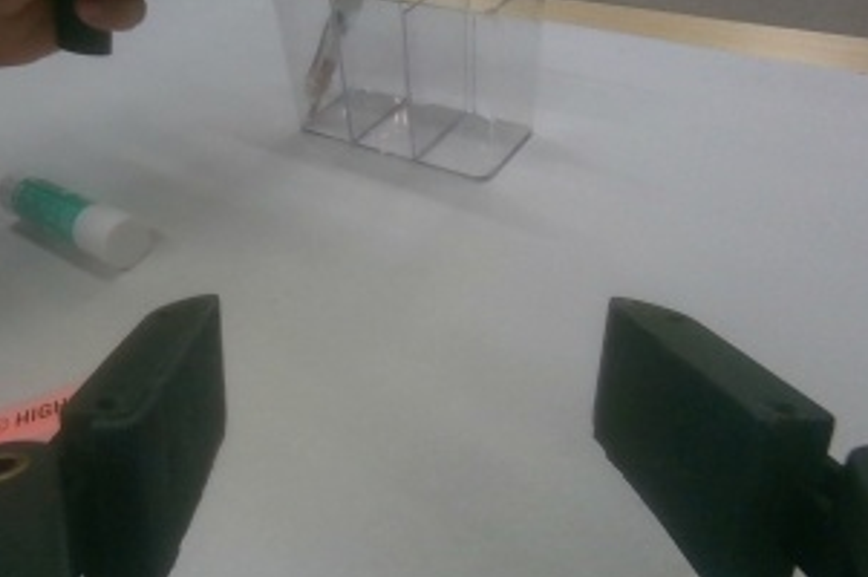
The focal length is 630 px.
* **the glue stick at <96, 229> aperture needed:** 0.022 m
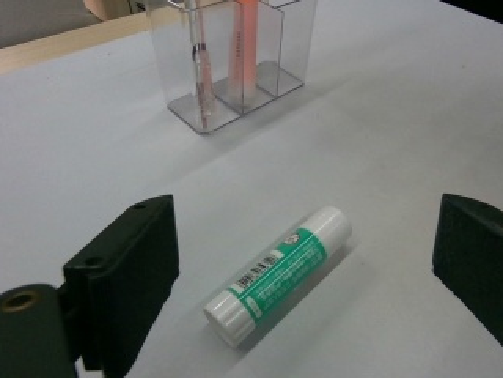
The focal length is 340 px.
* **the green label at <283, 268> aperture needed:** 0.022 m
